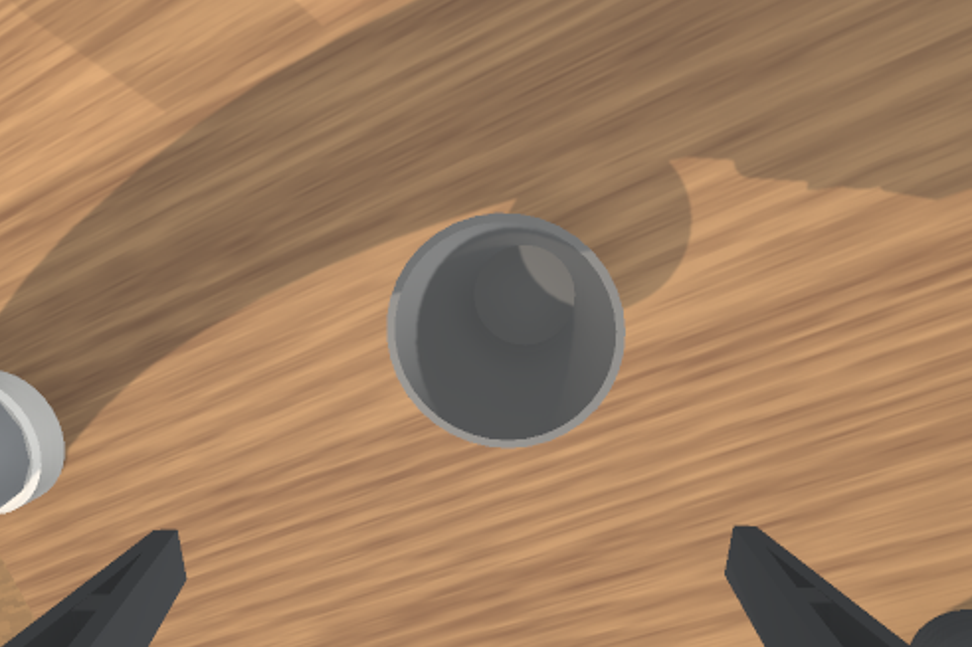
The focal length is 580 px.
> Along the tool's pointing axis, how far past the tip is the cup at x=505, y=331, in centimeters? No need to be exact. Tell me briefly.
The cup at x=505, y=331 is 21cm ahead.
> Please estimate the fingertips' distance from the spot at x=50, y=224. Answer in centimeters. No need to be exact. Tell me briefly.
roughly 36cm
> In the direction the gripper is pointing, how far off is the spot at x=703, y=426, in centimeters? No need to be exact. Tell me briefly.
Looks like 19cm.
